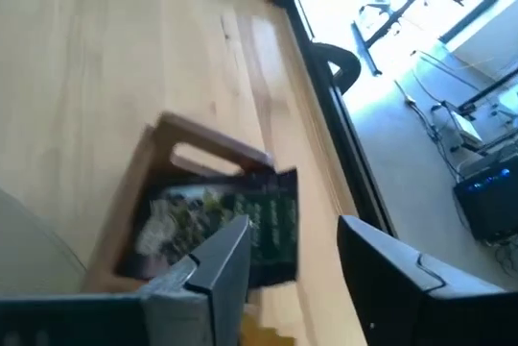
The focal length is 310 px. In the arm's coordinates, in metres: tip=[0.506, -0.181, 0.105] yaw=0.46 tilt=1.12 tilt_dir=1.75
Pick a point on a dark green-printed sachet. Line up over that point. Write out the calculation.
Dark green-printed sachet: at (264, 227)
Where the gripper would land: (193, 305)
Gap right in the image ≈ 0.011 m
Gap up in the image ≈ 0.025 m
Image right, in the arm's axes = (cos(yaw), sin(yaw)) = (cos(0.46), sin(0.46)) = (0.896, 0.444)
Image up, in the arm's axes = (-sin(yaw), cos(yaw)) = (-0.444, 0.896)
Move = gap right * image right + gap up * image up = 0.011 * (0.896, 0.444) + 0.025 * (-0.444, 0.896) = (-0.001, 0.027) m
Goal = tip + move = (0.506, -0.181) + (-0.001, 0.027) = (0.505, -0.154) m
Length of the move = sqrt((-0.001)^2 + 0.027^2) = 0.027 m
Lined up before moving (within 0.02 m)? 0.027 >= 0.02, so no
